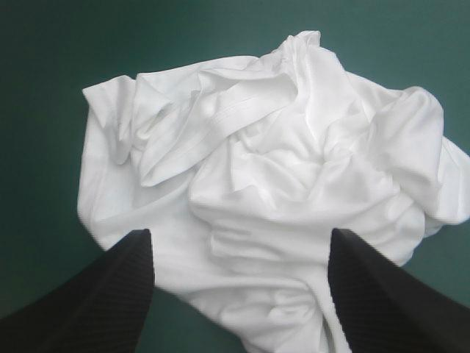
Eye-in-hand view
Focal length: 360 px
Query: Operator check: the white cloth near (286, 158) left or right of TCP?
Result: Confirmed: right.
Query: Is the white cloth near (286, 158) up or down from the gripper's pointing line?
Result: It's down in the gripper's frame.
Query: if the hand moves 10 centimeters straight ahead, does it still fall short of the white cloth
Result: Yes.
